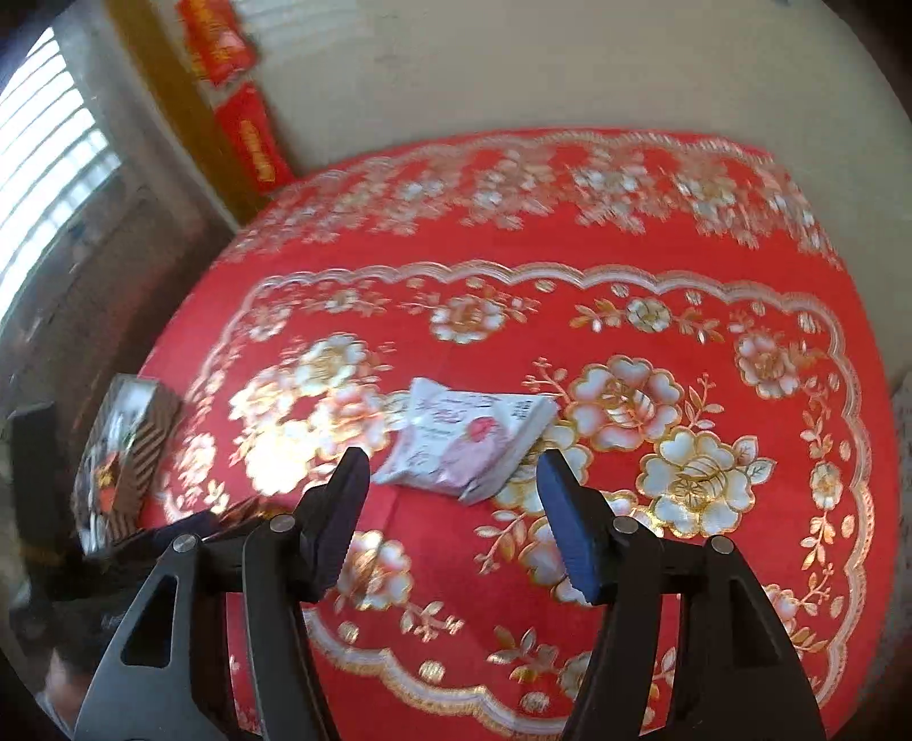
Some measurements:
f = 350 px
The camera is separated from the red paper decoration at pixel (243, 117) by 18.8 inches.
